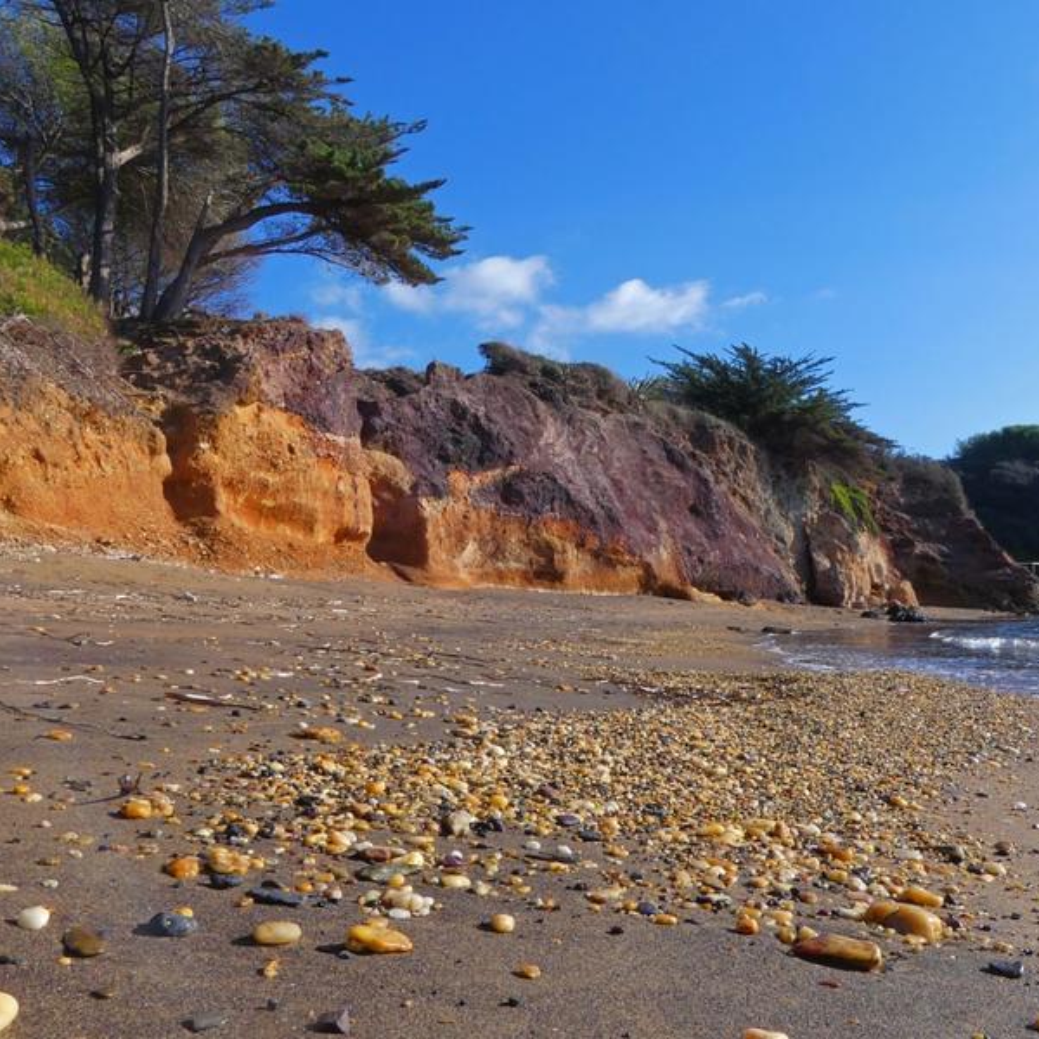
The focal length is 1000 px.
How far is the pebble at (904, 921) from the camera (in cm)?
272.9
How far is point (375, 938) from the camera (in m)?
2.141
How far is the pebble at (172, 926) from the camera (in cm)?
210.2
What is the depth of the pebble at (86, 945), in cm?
196.2
